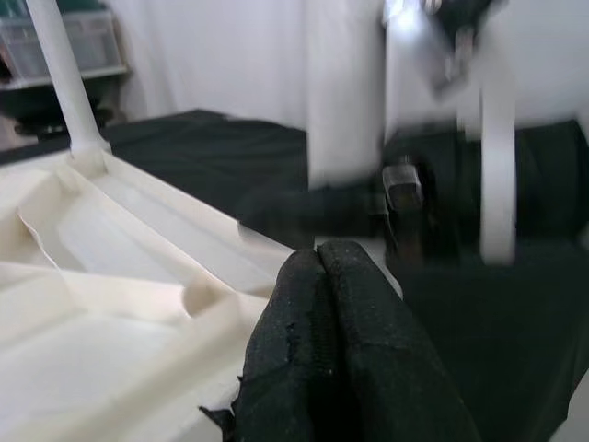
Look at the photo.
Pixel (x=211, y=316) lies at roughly 8.5 inches from the camera.
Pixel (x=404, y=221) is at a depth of 5.8 inches.
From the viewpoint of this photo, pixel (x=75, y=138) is 24.2 inches away.
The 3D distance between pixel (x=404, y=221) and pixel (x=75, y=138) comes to 25.0 inches.
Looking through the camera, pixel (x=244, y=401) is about 2.4 inches away.
